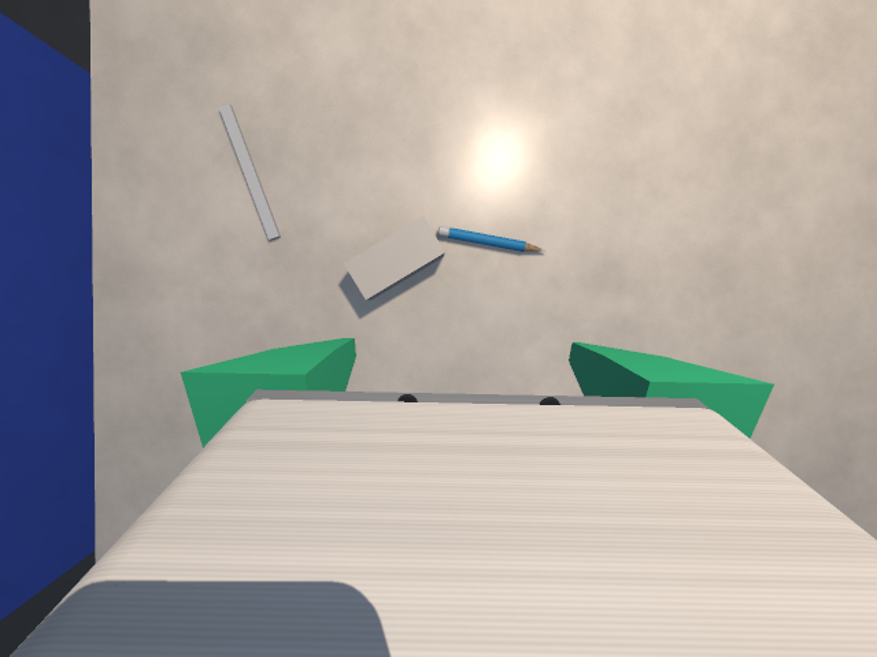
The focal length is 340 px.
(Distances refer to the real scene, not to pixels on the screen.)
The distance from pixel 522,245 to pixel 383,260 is 11 centimetres.
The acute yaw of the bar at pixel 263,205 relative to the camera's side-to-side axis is 71 degrees.
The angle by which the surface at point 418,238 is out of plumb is 90 degrees.
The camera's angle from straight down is 5 degrees.
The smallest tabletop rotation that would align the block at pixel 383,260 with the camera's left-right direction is 31 degrees.
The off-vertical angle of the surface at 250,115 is 90 degrees.
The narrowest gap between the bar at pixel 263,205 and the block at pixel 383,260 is 6 centimetres.
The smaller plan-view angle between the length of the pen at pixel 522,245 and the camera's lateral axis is 10 degrees.
